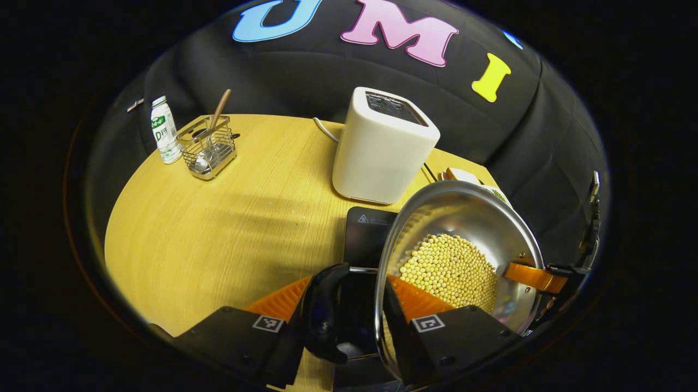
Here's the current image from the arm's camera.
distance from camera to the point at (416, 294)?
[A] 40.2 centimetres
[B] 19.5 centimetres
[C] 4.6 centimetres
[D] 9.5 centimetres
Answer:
[D] 9.5 centimetres
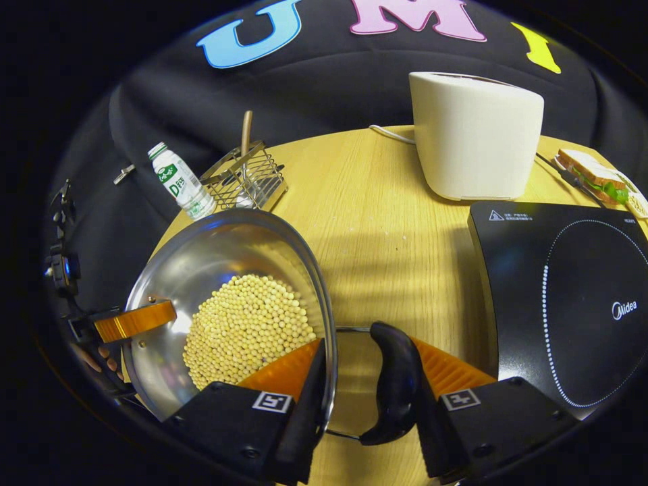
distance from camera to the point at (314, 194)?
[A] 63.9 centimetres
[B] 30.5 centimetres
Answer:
[B] 30.5 centimetres
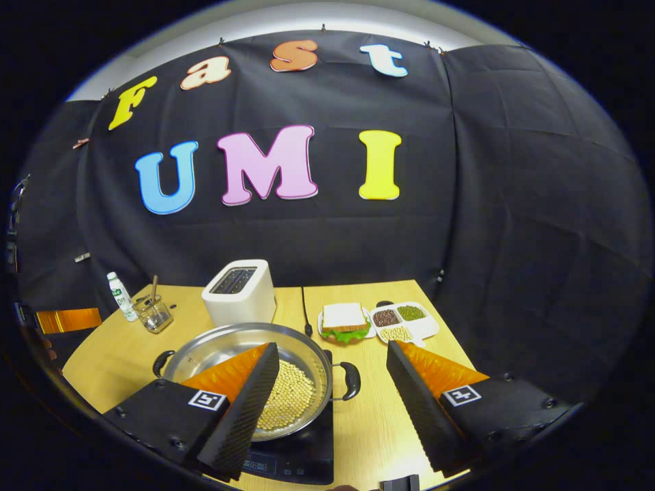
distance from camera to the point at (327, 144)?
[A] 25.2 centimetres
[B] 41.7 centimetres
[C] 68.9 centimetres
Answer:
[C] 68.9 centimetres
